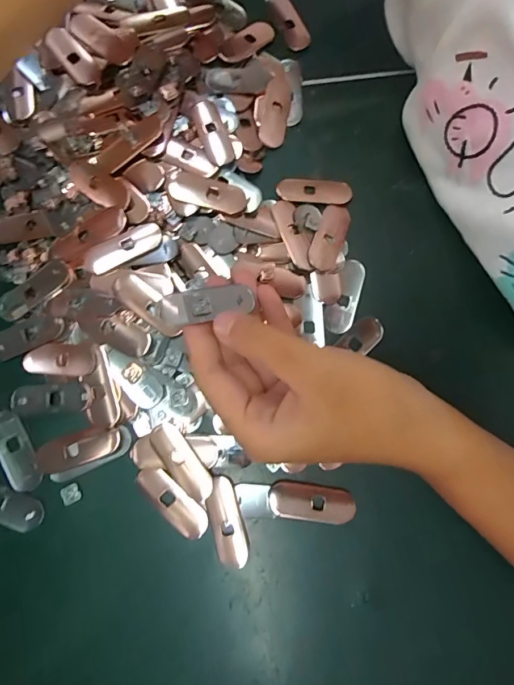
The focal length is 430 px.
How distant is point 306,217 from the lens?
0.279 metres

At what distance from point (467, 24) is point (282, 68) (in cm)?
13.1

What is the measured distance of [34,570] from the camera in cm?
38.1

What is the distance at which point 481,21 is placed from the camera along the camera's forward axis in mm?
194

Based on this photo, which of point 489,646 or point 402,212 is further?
point 489,646

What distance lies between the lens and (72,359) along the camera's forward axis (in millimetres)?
263

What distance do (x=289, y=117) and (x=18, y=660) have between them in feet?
1.448

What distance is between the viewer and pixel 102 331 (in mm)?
264

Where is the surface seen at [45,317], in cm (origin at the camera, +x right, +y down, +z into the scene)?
(-13.2, -1.6, 26.7)

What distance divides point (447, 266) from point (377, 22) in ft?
0.753

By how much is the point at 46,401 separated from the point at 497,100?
303mm

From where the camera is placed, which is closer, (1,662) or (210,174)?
(210,174)

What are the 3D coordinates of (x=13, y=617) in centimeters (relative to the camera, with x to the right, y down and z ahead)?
(-19.0, 21.4, 34.9)

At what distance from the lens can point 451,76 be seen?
0.738 ft

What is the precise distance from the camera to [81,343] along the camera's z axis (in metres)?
0.264

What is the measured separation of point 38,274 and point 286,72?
21.9 cm

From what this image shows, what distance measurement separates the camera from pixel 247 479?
0.263m

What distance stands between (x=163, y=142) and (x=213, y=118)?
3.7 cm

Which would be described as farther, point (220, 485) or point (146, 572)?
point (146, 572)

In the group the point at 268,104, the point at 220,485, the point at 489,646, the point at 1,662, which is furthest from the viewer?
the point at 489,646

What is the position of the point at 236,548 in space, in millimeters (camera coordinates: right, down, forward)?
(-11, 117, 253)

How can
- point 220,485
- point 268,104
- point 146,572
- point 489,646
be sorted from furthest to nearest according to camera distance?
point 146,572
point 489,646
point 268,104
point 220,485

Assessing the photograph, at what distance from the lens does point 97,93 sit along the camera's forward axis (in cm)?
28.4
